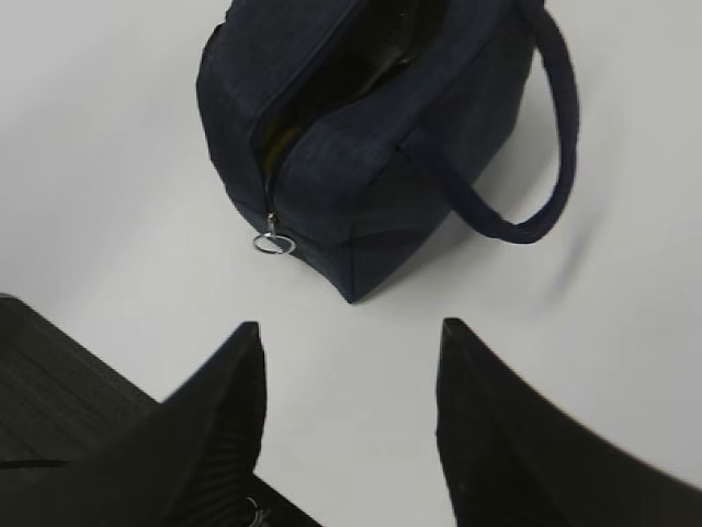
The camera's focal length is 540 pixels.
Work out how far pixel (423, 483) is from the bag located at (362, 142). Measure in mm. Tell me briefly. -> Somewhere around 237 millimetres.
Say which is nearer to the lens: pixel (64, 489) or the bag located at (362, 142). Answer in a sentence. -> Pixel (64, 489) is closest.
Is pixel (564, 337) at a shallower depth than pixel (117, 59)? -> yep
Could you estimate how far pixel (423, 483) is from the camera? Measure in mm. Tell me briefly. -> About 366 millimetres from the camera.
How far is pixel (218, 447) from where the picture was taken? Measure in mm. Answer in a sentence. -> I'd say 79 millimetres.
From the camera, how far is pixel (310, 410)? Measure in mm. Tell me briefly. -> 392 millimetres.
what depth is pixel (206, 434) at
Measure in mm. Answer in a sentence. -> I'd estimate 75 millimetres.
